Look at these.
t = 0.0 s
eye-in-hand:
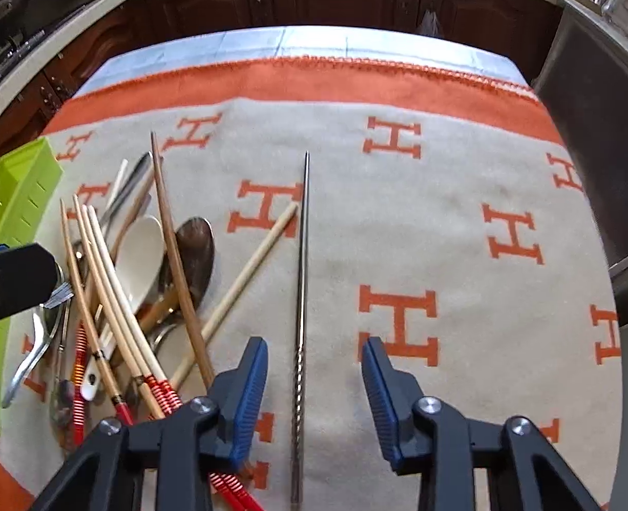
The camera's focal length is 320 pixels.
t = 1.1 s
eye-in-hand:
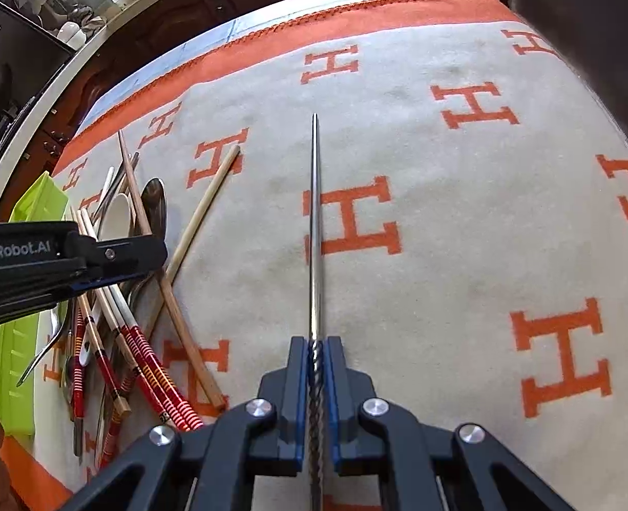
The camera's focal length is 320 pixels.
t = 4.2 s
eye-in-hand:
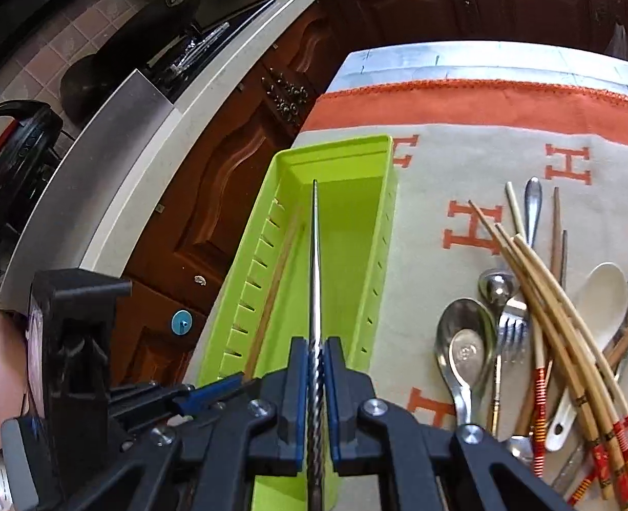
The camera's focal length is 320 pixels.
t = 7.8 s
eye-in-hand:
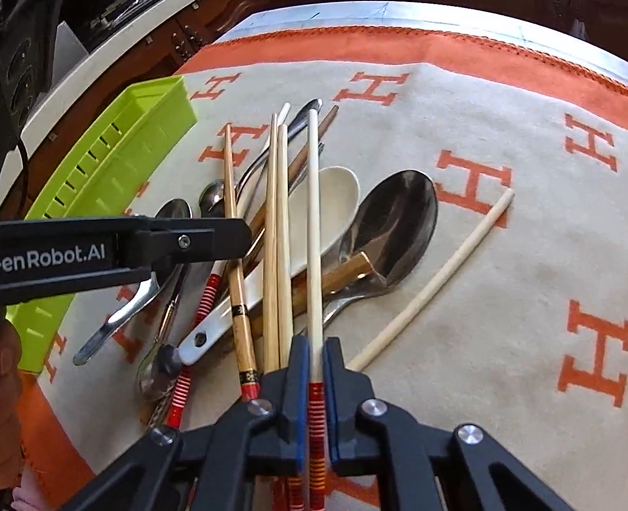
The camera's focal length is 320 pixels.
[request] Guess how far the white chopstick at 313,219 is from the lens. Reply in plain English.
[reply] The white chopstick at 313,219 is at a depth of 0.148 m.
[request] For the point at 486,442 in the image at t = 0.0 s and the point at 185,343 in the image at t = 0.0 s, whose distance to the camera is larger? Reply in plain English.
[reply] Looking at the point at 486,442 in the image at t = 0.0 s and the point at 185,343 in the image at t = 0.0 s, the one further back is the point at 185,343 in the image at t = 0.0 s.
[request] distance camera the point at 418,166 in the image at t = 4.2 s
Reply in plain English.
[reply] Looking through the camera, the point at 418,166 in the image at t = 4.2 s is about 0.270 m away.
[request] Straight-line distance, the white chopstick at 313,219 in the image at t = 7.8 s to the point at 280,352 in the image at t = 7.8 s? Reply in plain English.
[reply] The real-world distance between the white chopstick at 313,219 in the image at t = 7.8 s and the point at 280,352 in the image at t = 7.8 s is approximately 0.063 m.
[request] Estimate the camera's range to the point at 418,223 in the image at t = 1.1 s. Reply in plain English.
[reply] Along the camera's viewing axis, the point at 418,223 in the image at t = 1.1 s is 0.139 m out.
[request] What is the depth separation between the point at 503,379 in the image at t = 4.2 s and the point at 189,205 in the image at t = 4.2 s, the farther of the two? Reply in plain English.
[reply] Along the optical axis, the point at 189,205 in the image at t = 4.2 s is offset behind the point at 503,379 in the image at t = 4.2 s by 0.246 m.
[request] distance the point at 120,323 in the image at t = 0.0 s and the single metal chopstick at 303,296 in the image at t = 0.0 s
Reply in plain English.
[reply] Measured in 3D, the distance from the point at 120,323 in the image at t = 0.0 s to the single metal chopstick at 303,296 in the image at t = 0.0 s is 0.112 m.
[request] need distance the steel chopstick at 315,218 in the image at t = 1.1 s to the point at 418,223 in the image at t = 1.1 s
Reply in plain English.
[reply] Taking depth into account, the steel chopstick at 315,218 in the image at t = 1.1 s and the point at 418,223 in the image at t = 1.1 s are 0.050 m apart.
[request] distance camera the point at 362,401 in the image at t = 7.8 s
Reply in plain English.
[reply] From the lens, the point at 362,401 in the image at t = 7.8 s is about 0.082 m away.
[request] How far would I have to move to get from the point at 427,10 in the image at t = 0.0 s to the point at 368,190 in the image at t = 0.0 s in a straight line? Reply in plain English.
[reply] The point at 368,190 in the image at t = 0.0 s lies at a distance from the point at 427,10 in the image at t = 0.0 s of about 0.695 m.
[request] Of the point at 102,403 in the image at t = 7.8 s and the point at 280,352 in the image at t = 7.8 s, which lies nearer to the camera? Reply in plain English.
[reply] Between the point at 102,403 in the image at t = 7.8 s and the point at 280,352 in the image at t = 7.8 s, the one more in the foreground is the point at 280,352 in the image at t = 7.8 s.
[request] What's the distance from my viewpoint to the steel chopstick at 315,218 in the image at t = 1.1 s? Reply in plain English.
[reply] The camera is separated from the steel chopstick at 315,218 in the image at t = 1.1 s by 0.155 m.
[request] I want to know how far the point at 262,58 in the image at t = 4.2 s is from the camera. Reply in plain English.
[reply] The point at 262,58 in the image at t = 4.2 s has a depth from the camera of 0.465 m.
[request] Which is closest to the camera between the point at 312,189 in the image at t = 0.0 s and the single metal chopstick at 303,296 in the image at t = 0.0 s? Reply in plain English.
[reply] For the point at 312,189 in the image at t = 0.0 s versus the single metal chopstick at 303,296 in the image at t = 0.0 s, closer to the camera is the single metal chopstick at 303,296 in the image at t = 0.0 s.
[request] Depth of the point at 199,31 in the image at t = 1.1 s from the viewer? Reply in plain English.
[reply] The point at 199,31 in the image at t = 1.1 s sits 0.660 m from the camera.
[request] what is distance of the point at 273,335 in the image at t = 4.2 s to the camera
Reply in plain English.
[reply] The point at 273,335 in the image at t = 4.2 s lies at roughly 0.255 m from the camera.
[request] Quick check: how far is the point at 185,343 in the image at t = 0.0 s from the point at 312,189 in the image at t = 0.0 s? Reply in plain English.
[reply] The straight-line distance between the point at 185,343 in the image at t = 0.0 s and the point at 312,189 in the image at t = 0.0 s is 0.129 m.
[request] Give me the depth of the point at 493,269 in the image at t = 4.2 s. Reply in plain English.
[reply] From the lens, the point at 493,269 in the image at t = 4.2 s is about 0.199 m away.
